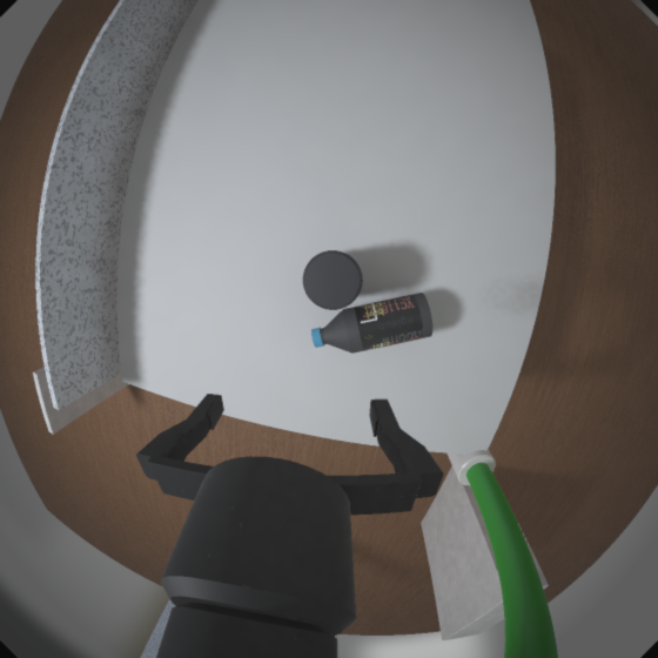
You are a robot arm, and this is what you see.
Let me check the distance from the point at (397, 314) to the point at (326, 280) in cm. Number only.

11.7

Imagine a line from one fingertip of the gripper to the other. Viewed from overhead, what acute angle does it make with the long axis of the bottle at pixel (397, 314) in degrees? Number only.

14

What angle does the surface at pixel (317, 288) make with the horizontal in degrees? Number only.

0

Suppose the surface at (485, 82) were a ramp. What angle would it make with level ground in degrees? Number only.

0

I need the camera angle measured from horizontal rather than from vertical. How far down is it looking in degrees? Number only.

76

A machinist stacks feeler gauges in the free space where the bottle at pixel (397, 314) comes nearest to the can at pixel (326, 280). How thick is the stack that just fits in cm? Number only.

1.2

